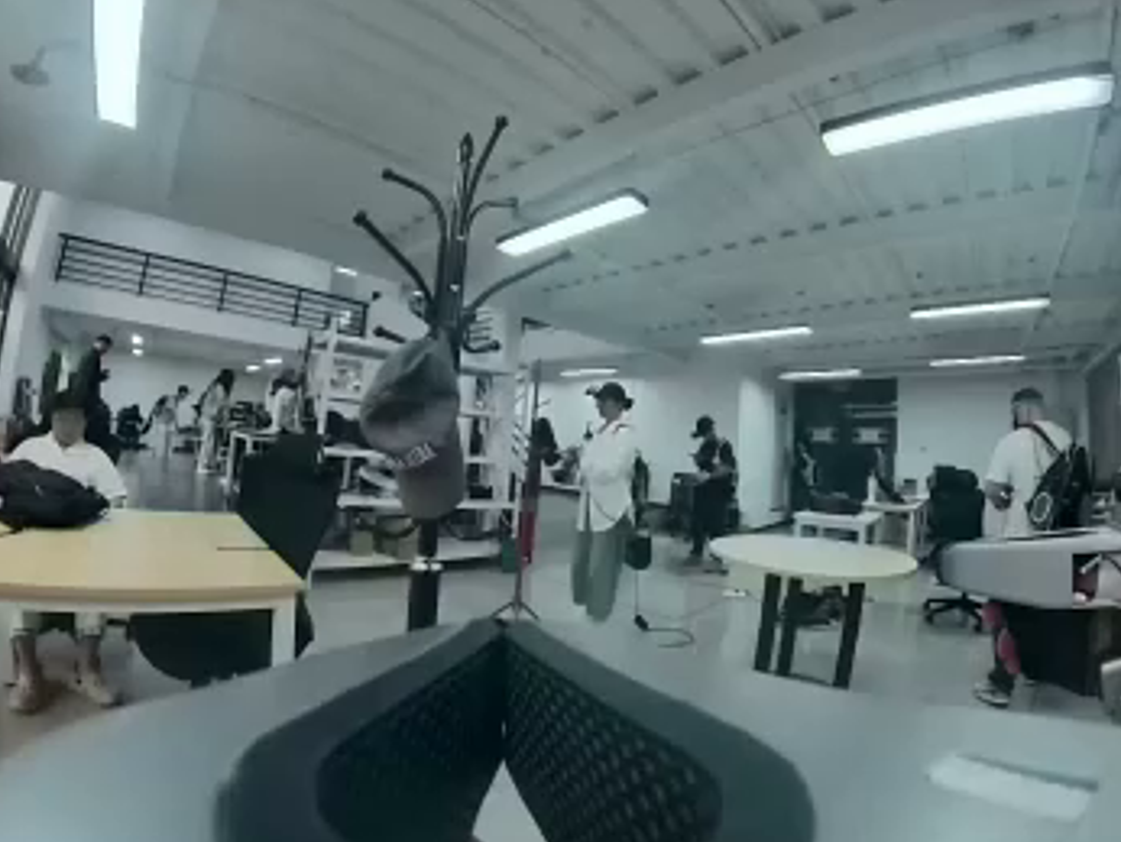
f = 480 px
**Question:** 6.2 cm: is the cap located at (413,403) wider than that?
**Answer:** yes

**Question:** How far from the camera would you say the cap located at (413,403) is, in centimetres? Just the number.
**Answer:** 72.0

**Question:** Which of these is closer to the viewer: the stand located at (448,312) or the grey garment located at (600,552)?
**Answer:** stand

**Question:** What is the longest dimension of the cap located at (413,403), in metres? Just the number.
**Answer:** 0.274

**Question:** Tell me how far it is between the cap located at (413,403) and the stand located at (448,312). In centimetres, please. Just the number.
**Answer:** 17.6

